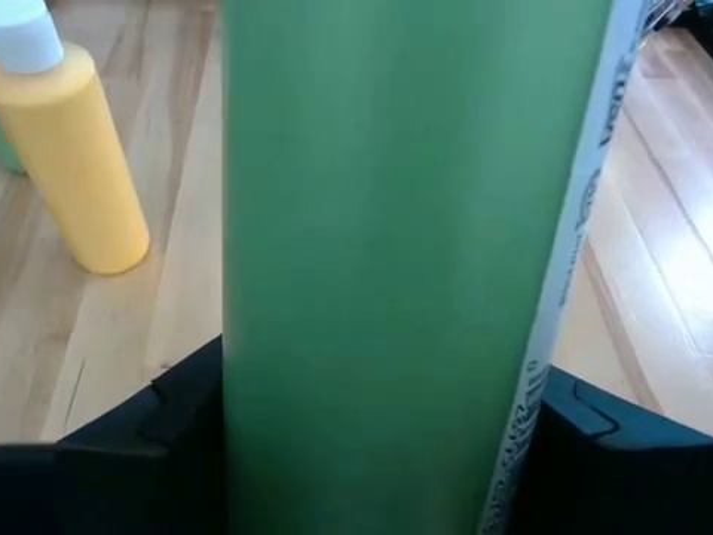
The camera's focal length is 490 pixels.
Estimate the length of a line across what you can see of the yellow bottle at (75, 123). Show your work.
True span ≈ 4.8 cm
Edges: (18, 154), (107, 106)
Apparent span = √((107 - 18)² + (154 - 106)²) = 101 px
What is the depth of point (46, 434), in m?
0.26
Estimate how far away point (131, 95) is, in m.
0.41
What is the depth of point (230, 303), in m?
0.07
